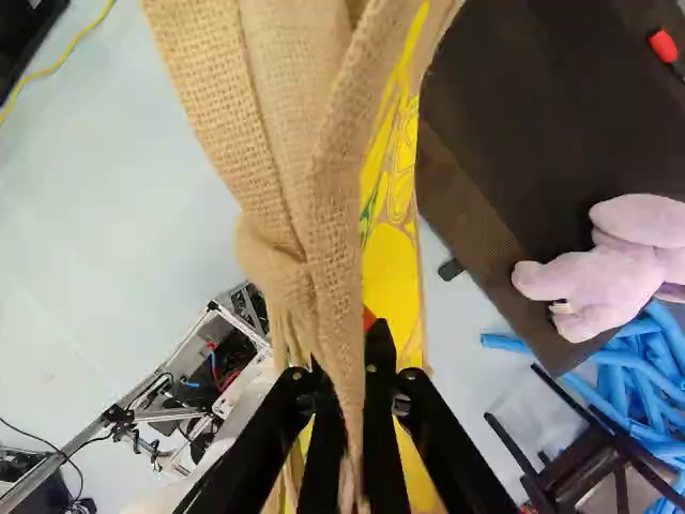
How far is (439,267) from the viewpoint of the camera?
1179 millimetres

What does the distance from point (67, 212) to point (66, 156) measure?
0.814 ft

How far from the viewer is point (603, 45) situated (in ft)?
1.45

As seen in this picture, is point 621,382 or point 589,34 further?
point 621,382

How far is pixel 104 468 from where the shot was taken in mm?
1395

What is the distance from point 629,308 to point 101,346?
194.2 centimetres

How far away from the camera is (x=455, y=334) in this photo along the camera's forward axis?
1244mm

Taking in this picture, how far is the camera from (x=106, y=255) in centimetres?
117.3

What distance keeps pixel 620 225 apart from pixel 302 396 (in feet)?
1.89

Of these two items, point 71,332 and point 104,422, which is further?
point 71,332

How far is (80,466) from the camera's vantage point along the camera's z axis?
1395 millimetres

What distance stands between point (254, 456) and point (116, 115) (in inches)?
61.34

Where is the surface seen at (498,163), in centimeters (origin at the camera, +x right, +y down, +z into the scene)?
(28.4, -20.2, 49.4)

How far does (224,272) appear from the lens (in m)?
1.21

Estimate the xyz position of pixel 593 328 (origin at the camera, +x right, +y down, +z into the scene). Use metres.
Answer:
(0.421, 0.107, 0.437)

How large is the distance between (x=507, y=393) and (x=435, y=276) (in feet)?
2.44

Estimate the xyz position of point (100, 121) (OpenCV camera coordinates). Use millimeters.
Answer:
(-1094, -632, 1068)

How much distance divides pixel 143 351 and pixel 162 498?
1199 millimetres

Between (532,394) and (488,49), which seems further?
(532,394)

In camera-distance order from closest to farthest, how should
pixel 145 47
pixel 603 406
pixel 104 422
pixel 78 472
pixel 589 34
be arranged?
pixel 589 34 < pixel 104 422 < pixel 145 47 < pixel 603 406 < pixel 78 472

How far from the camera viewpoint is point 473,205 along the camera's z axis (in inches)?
20.14

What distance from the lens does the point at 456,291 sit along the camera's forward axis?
1200 millimetres

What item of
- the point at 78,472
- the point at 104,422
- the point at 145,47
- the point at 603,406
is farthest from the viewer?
the point at 78,472
